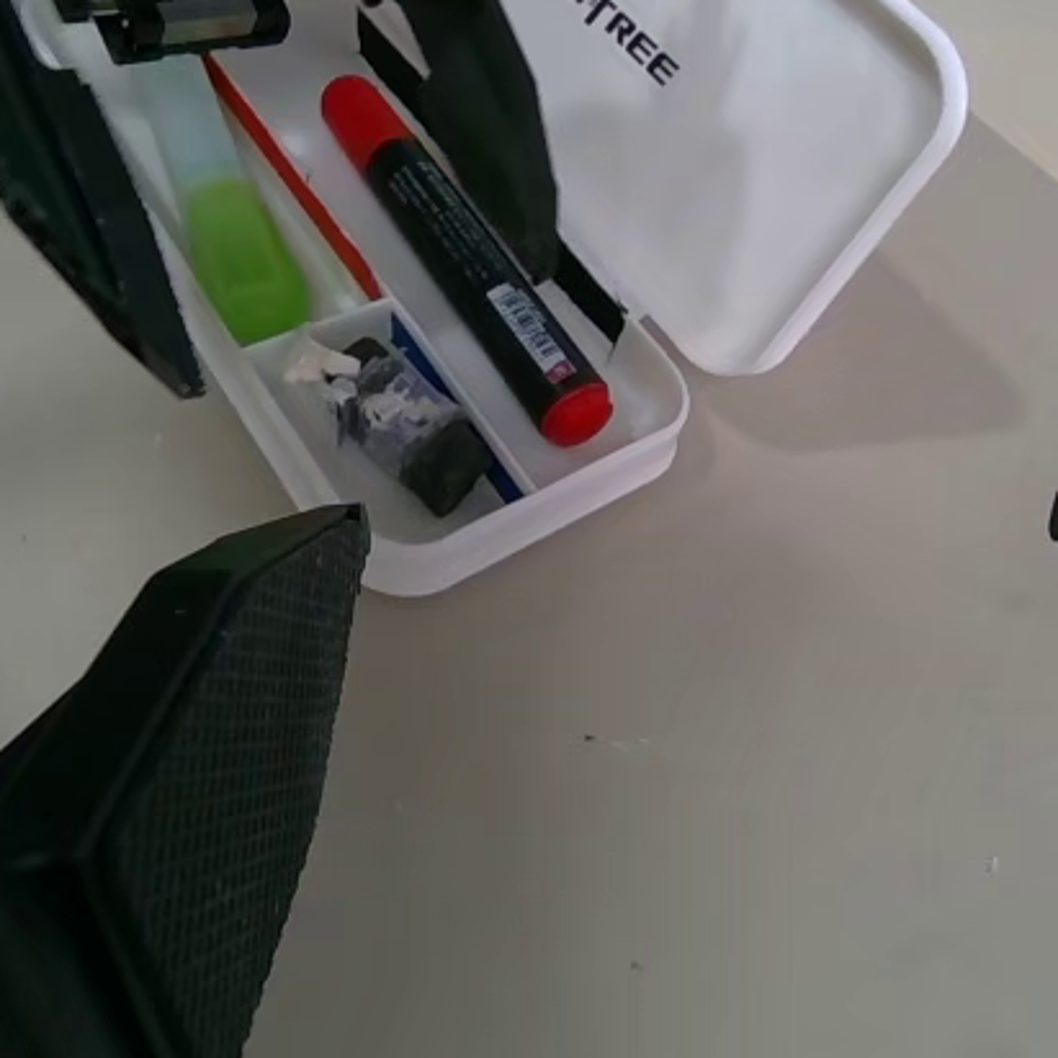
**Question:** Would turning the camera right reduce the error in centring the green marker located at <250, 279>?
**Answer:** no

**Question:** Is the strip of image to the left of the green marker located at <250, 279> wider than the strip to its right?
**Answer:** no

